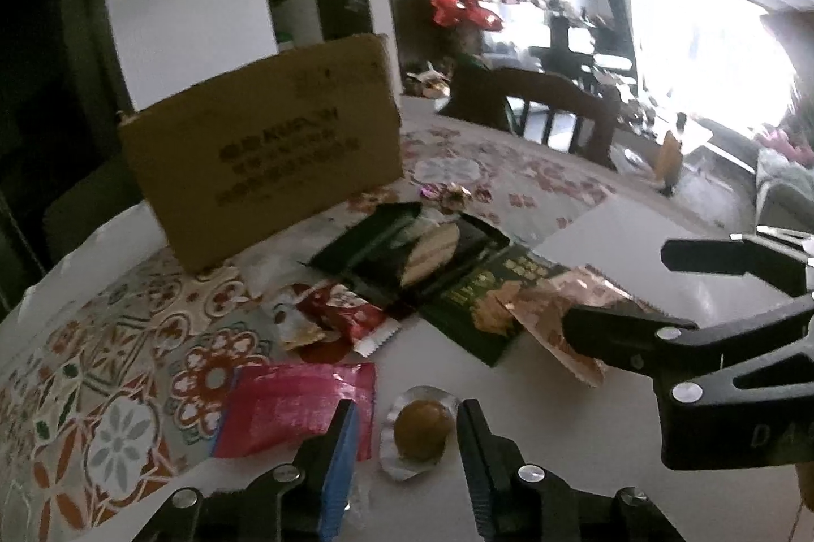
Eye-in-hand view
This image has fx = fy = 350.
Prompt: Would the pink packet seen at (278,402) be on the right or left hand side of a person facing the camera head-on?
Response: right

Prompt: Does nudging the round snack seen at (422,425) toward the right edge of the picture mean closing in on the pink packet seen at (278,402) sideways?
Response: no

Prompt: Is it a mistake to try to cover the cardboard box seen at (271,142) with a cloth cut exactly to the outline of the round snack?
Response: yes

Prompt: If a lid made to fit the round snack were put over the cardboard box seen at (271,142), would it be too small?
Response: yes

